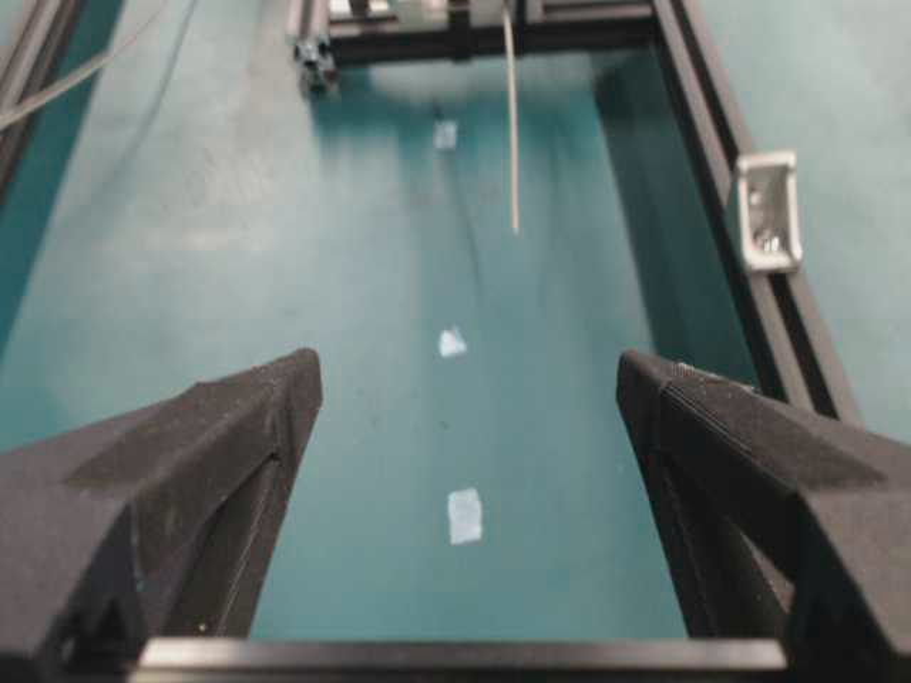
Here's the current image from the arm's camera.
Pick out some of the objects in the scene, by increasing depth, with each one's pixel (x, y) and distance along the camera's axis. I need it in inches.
- white tape piece: [464, 505], 11.5 in
- metal corner bracket: [762, 205], 12.1 in
- white tape piece: [451, 343], 13.2 in
- white cable tie: [41, 98], 16.1 in
- white tape piece: [446, 131], 16.3 in

